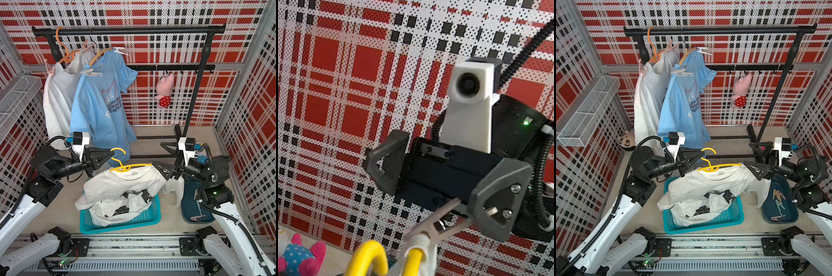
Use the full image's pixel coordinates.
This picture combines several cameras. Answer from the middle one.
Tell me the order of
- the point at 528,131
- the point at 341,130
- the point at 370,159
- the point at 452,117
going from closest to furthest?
1. the point at 370,159
2. the point at 452,117
3. the point at 528,131
4. the point at 341,130

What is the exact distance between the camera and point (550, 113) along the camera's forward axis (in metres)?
0.73

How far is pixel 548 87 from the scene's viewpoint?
2.364 ft

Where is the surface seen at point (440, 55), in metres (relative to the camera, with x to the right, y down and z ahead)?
(0.045, -0.175, 0.721)

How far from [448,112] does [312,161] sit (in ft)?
1.95

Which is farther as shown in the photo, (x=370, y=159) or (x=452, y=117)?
(x=452, y=117)

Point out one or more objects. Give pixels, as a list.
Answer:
- beige clothespin (435, 225)

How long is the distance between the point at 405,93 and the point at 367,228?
37.7 cm

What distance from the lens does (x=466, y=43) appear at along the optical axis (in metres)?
0.71

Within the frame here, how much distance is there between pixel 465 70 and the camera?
0.29 metres

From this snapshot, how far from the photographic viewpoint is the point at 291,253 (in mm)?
570

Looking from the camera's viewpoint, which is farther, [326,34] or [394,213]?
[394,213]

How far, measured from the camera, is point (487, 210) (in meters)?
0.26

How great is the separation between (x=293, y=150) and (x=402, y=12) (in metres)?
0.45

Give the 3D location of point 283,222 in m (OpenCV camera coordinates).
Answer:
(-0.435, 0.261, 0.839)

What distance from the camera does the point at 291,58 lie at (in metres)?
0.74

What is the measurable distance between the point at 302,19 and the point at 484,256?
2.486ft

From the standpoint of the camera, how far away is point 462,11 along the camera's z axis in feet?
2.31
